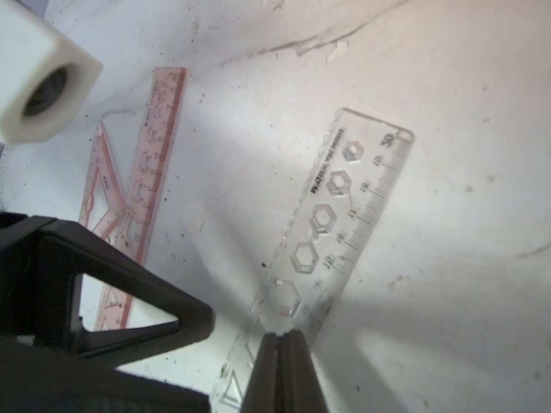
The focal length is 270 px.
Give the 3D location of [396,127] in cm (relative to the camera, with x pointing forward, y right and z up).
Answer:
(9.9, 4.5, 2.8)

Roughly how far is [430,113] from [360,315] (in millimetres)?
72

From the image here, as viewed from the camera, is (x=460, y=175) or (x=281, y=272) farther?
(x=281, y=272)

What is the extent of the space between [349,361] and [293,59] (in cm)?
12.1

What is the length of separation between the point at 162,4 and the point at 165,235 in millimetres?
153

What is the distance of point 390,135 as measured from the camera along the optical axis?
10.0 cm

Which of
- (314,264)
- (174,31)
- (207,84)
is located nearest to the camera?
(314,264)

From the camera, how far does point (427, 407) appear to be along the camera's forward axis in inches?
3.47

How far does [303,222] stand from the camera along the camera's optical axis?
116 mm

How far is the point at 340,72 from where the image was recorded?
113 millimetres

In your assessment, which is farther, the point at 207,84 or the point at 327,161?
the point at 207,84

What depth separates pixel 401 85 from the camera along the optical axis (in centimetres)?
9.9

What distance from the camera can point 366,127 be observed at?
0.105 meters

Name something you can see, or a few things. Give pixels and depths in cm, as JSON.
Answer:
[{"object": "pink ruler", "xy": [151, 172], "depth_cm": 17.6}]

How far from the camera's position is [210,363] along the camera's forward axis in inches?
5.37

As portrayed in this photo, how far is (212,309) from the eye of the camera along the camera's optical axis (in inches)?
5.09

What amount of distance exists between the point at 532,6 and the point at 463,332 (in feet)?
0.316

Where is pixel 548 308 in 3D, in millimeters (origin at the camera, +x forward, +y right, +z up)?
(75, 75, -26)
